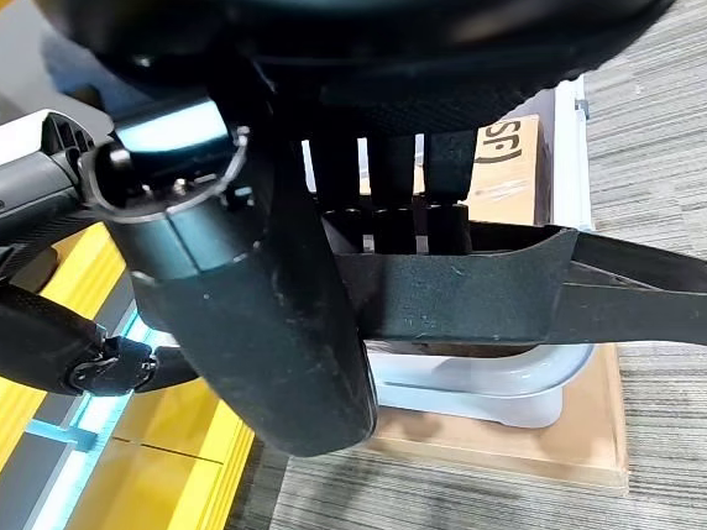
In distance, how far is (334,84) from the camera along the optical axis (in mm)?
58

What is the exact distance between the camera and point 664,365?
0.616 m

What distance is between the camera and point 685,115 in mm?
873

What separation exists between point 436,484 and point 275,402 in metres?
0.753

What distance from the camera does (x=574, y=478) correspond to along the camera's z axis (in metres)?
0.572

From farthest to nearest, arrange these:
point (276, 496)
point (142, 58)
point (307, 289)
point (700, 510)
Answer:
point (276, 496), point (700, 510), point (307, 289), point (142, 58)

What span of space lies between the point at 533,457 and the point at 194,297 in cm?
61.8

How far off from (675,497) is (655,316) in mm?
645

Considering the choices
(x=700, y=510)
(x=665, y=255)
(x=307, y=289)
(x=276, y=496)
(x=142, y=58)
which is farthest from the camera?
(x=276, y=496)

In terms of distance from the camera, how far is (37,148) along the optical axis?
0.564 feet

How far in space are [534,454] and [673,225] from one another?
54.9 cm

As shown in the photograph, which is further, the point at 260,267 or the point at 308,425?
the point at 308,425

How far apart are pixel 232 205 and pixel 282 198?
0.038 feet

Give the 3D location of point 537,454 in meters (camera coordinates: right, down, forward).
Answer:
(0.267, 0.275, 0.539)

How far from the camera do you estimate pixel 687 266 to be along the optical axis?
139 mm

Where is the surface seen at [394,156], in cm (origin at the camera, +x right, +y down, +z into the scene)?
(1.2, -3.0, 10.4)

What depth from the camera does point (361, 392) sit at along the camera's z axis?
96 mm

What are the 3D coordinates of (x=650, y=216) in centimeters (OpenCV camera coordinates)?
(61.6, -10.0, 77.7)

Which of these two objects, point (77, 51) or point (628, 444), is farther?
point (628, 444)

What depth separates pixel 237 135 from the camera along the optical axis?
0.198 feet

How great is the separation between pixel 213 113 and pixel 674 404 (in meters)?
0.780

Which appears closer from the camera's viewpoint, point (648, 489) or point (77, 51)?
point (77, 51)

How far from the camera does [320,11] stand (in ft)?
0.146
